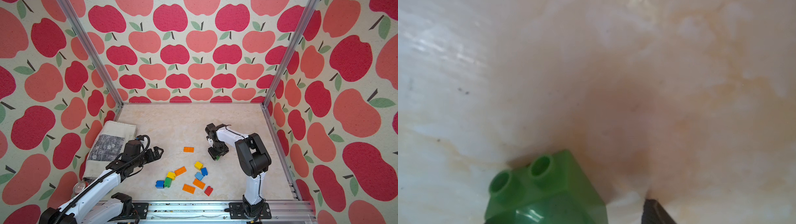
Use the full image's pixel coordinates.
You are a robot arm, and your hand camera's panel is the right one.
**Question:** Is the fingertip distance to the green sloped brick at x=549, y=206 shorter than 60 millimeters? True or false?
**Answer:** true

